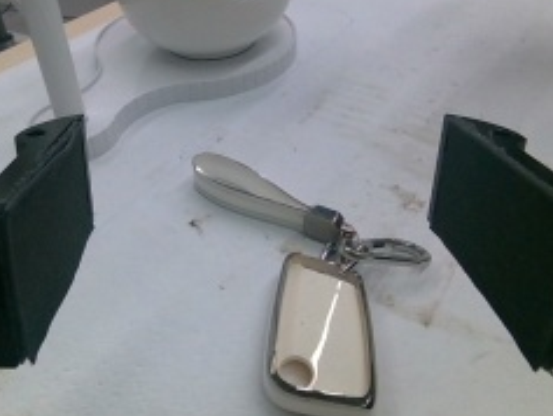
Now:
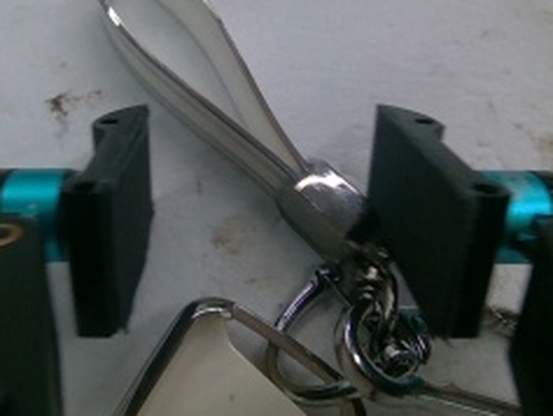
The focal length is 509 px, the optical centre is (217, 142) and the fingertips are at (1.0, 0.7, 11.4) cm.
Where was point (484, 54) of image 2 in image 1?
[358, 164]
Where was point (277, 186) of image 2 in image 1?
[302, 222]
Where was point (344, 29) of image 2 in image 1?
[298, 168]
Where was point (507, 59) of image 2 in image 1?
[368, 163]
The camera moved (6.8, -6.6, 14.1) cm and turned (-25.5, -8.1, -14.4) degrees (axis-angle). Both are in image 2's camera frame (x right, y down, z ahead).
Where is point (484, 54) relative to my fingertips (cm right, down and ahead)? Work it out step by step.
In image 1: (358, 164)
Lens distortion: small
Without the rotation = (358, 164) rotated by (25.5, 8.1, 14.4) degrees = (472, -26)
Disparity in y = -26 − 54 = -80 px
Pixels from centre = -26 − 142 = -168 px
Depth = (focal length × move down − pixels from centre × move ahead) ÷ disparity = (509 × (-6.6) − (-168) × 14.1) ÷ (-80) = (-3359.4 − (-2368.8)) ÷ (-80) = -990.6 ÷ (-80) = 12.4 cm
Right of the camera = (x − centre x) × depth ÷ focal length = (484 − 217) × 12.4 ÷ 509 = 6.5 cm
Down from the camera = (y − centre y) × depth ÷ focal length = (54 − 142) × 12.4 ÷ 509 = -2.1 cm
Offset = (right, down, depth) − fingertips = (6.5, -2.1, 12.4) − (1.0, 0.7, 11.4) = (5.5, -2.8, 1.0) cm
If I closed now, would that point be between the fingertips? no
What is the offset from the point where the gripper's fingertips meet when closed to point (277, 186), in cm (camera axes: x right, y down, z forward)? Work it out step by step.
In image 1: (302, 222)
Lens distortion: small
Without the rotation = (302, 222) rotated by (25.5, 8.1, 14.4) degrees = (387, 21)
Disparity in y = 21 − 186 = -165 px
Pixels from centre = 21 − 142 = -121 px
Depth = (focal length × move down − pixels from centre × move ahead) ÷ disparity = (509 × (-6.6) − (-121) × 14.1) ÷ (-165) = (-3359.4 − (-1706.1)) ÷ (-165) = -1653.3 ÷ (-165) = 10.0 cm
Right of the camera = (x − centre x) × depth ÷ focal length = (277 − 217) × 10.0 ÷ 509 = 1.2 cm
Down from the camera = (y − centre y) × depth ÷ focal length = (186 − 142) × 10.0 ÷ 509 = 0.9 cm
Offset = (right, down, depth) − fingertips = (1.2, 0.9, 10.0) − (1.0, 0.7, 11.4) = (0.2, 0.2, -1.4) cm
If I closed now, would that point be between the fingertips? yes
